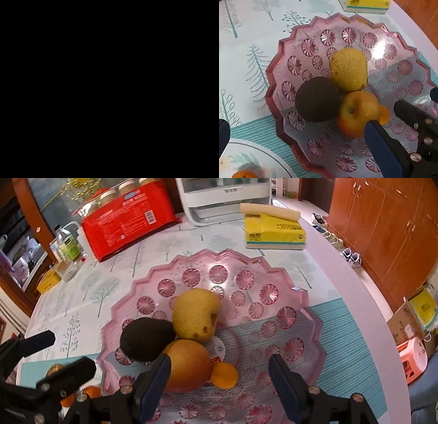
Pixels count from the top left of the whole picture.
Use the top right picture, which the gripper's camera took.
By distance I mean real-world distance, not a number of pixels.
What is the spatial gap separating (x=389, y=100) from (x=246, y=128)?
24.4 centimetres

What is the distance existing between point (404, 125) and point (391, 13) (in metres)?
0.349

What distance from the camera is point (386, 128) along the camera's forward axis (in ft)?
0.850

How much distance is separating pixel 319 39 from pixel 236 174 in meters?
0.243

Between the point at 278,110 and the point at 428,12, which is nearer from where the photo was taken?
the point at 278,110

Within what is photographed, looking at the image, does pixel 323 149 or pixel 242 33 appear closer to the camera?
pixel 323 149

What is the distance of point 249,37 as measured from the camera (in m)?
0.300

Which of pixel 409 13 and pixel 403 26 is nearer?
pixel 403 26

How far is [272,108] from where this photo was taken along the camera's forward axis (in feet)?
0.587

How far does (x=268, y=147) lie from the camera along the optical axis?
0.221m

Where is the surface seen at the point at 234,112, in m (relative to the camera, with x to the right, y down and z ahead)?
(-0.145, 0.040, 0.229)

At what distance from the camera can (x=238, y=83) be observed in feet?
0.828

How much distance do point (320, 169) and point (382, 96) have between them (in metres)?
0.187

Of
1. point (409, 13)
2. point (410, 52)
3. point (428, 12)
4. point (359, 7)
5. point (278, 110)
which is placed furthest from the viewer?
point (409, 13)

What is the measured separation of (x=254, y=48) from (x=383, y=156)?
28.9cm

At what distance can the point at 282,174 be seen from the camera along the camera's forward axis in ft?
0.683

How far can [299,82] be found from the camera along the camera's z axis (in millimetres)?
243

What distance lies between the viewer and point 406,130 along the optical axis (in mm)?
244

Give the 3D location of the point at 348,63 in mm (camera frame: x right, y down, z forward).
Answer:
(29, -35, 235)

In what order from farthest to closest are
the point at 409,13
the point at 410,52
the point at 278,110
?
1. the point at 409,13
2. the point at 410,52
3. the point at 278,110

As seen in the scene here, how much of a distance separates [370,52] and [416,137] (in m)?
0.175

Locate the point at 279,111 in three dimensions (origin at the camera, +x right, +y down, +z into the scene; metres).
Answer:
(-0.055, 0.026, 0.182)

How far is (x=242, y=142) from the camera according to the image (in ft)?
0.699
